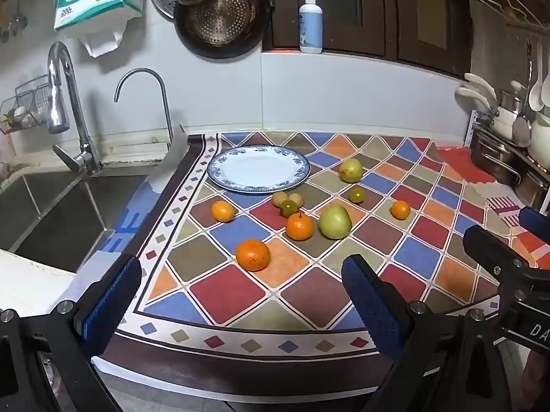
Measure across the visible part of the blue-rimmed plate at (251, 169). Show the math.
True size: about 21.5 cm
Opposite edges: (208, 169), (309, 169)
Size in pixels = 309 - 208 = 101 px
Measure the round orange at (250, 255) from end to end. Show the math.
True size: about 4.3 cm
Opposite edges: (235, 255), (270, 255)
Size in pixels = 270 - 235 = 35 px
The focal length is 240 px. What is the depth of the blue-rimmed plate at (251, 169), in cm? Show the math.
Depth = focal length * true size / size in pixels = 240 * 21.5 / 101 = 51.1 cm
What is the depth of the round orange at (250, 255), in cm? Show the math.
Depth = focal length * true size / size in pixels = 240 * 4.3 / 35 = 29.5 cm
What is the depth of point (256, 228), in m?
0.369
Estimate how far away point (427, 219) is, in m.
0.345
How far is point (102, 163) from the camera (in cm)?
65.0
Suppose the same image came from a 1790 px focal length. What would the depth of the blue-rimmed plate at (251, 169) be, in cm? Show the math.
Depth = focal length * true size / size in pixels = 1790 * 21.5 / 101 = 381.0 cm
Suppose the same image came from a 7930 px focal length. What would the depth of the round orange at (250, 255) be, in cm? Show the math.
Depth = focal length * true size / size in pixels = 7930 * 4.3 / 35 = 974.3 cm
